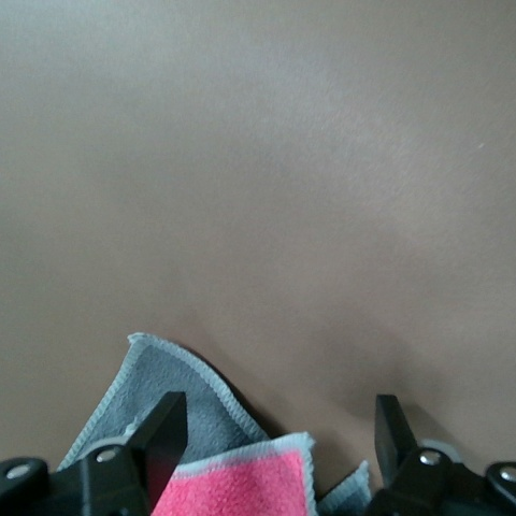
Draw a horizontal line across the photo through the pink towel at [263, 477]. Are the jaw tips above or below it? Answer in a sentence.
The jaw tips appear above the pink towel at [263, 477] in the photo.

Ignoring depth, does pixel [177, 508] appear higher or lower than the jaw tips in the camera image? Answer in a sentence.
Pixel [177, 508] is lower in the camera image.

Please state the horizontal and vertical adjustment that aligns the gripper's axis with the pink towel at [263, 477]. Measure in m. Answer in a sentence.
It needs 0.007 meters left and 0.022 meters down.

